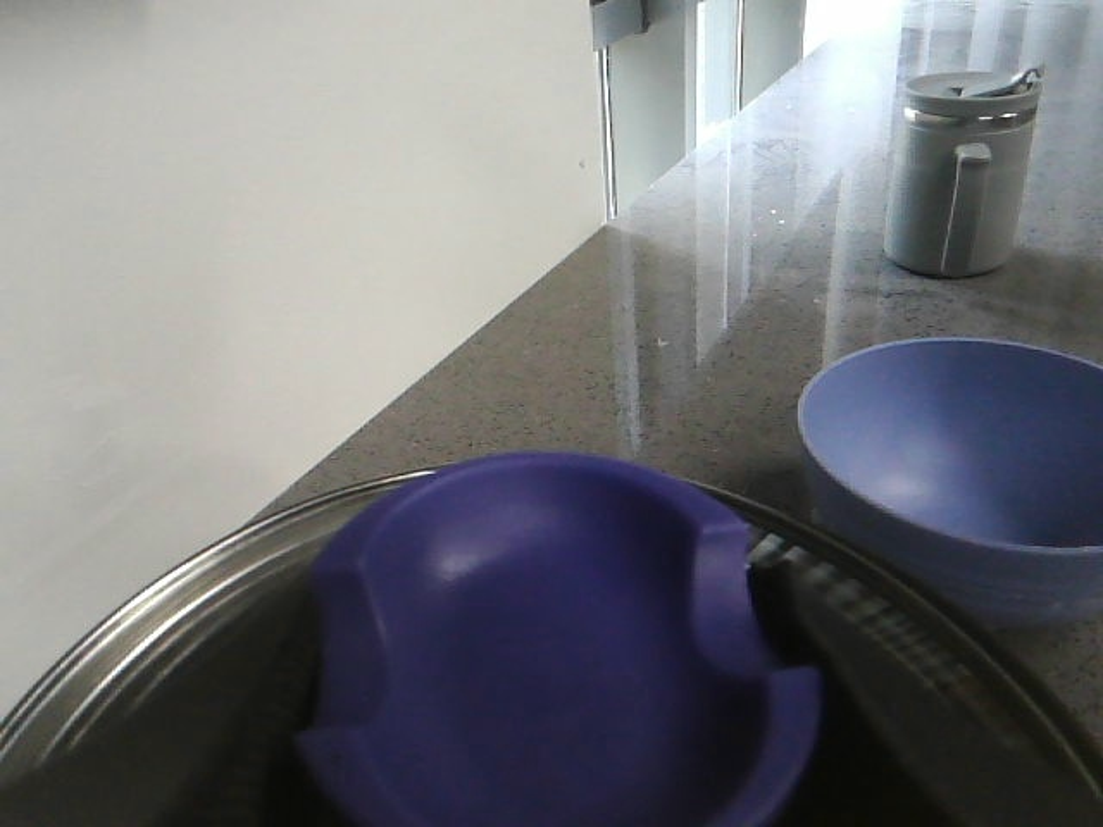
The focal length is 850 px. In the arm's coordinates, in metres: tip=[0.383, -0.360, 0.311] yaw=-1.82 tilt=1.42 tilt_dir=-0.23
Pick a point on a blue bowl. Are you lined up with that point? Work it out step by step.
Blue bowl: pixel (545, 653)
Going straight down, the gripper lands at: (549, 620)
Error right in the image ≈ -0.001 m
Error up in the image ≈ -0.008 m
Image right, in the arm's axes = (cos(yaw), sin(yaw)) = (cos(-1.82), sin(-1.82)) = (-0.247, -0.969)
Image up, in the arm's axes = (-sin(yaw), cos(yaw)) = (0.969, -0.247)
Move = error right × image right + error up × image up = -0.001 × (-0.247, -0.969) + (-0.008) × (0.969, -0.247) = (-0.008, 0.003) m
New position = tip + move = (0.383, -0.360) + (-0.008, 0.003) = (0.375, -0.357) m
Distance to move = √((-0.008)² + 0.003²) = 0.009 m
Lined up (within 0.02 m)? 0.009 < 0.02, so yes
